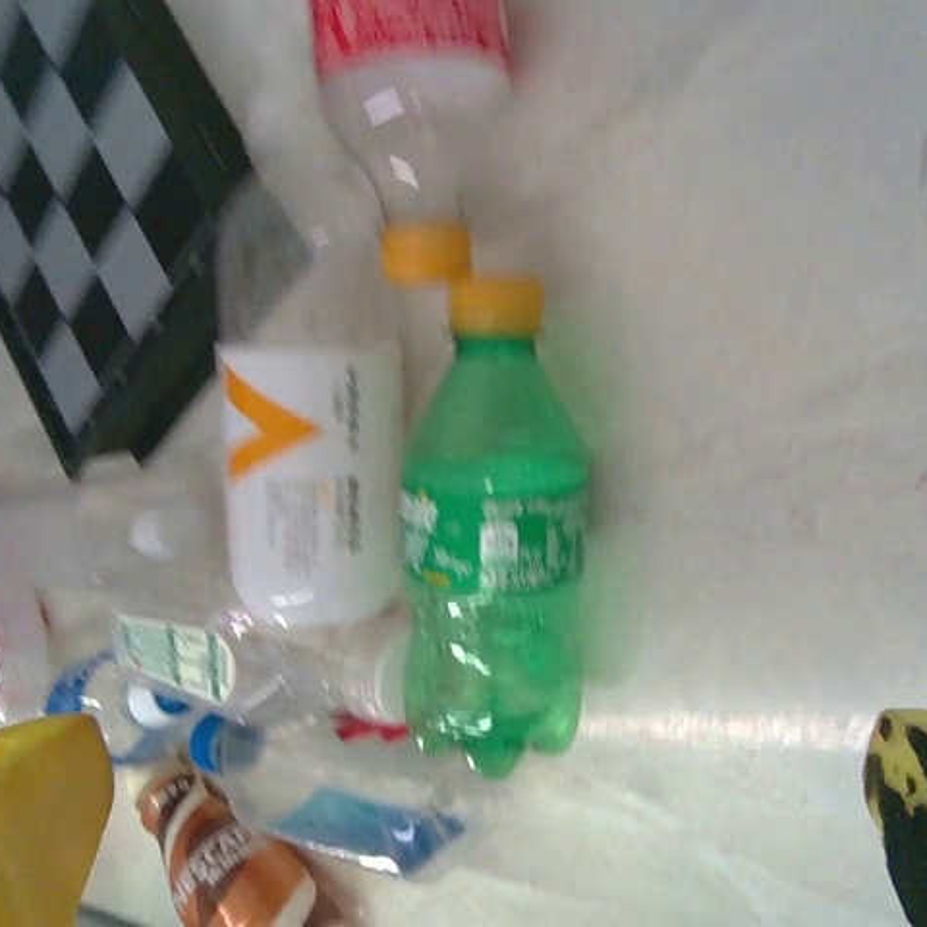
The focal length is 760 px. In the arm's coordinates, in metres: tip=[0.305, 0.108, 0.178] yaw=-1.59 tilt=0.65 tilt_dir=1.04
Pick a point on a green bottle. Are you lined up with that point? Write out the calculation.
Green bottle: at (497, 462)
Where the gripper would land if lowered vertically: (788, 506)
Gap right in the image ≈ -0.071 m
Gap up in the image ≈ 0.016 m
Image right, in the arm's axes = (cos(yaw), sin(yaw)) = (cos(-1.59), sin(-1.59)) = (-0.019, -1.000)
Image up, in the arm's axes = (-sin(yaw), cos(yaw)) = (1.000, -0.019)
Move = gap right × image right + gap up × image up = -0.071 × (-0.019, -1.000) + 0.016 × (1.000, -0.019) = (0.017, 0.071) m
Target = tip + move = (0.305, 0.108) + (0.017, 0.071) = (0.322, 0.179) m
Length of the move = √(0.017² + 0.071²) = 0.073 m
Lined up (within 0.02 m)? 0.073 ≥ 0.02, so no
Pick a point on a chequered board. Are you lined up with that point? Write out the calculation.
Chequered board: at (78, 140)
Where the gripper would land if lowered vertically: (788, 506)
Gap right in the image ≈ -0.295 m
Gap up in the image ≈ 0.144 m
Image right, in the arm's axes = (cos(yaw), sin(yaw)) = (cos(-1.59), sin(-1.59)) = (-0.019, -1.000)
Image up, in the arm's axes = (-sin(yaw), cos(yaw)) = (1.000, -0.019)
Move = gap right × image right + gap up × image up = -0.295 × (-0.019, -1.000) + 0.144 × (1.000, -0.019) = (0.150, 0.292) m
Target = tip + move = (0.305, 0.108) + (0.150, 0.292) = (0.455, 0.400) m
Length of the move = √(0.150² + 0.292²) = 0.328 m
Lined up (within 0.02 m)? 0.328 ≥ 0.02, so no
